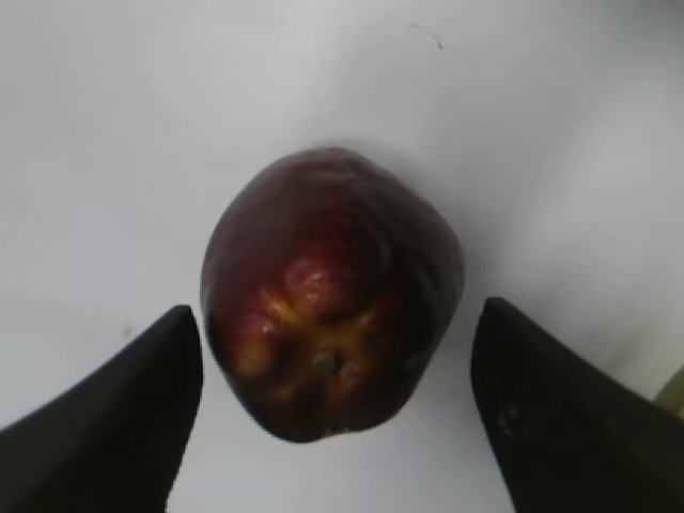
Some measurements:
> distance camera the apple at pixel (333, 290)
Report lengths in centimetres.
10 cm
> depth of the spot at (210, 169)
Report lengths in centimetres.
16 cm
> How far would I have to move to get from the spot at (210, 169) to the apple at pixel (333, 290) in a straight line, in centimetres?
8 cm
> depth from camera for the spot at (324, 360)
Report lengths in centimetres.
10 cm
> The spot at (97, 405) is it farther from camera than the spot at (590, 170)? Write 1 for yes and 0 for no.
0
